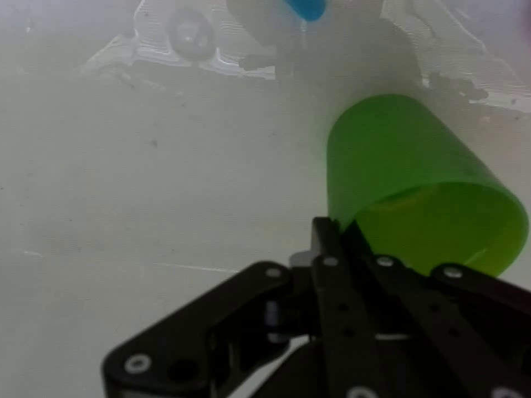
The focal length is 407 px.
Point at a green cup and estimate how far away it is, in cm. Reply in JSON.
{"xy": [393, 149], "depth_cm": 16.3}
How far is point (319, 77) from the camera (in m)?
0.201
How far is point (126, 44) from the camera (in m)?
0.192
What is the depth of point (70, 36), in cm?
19.0
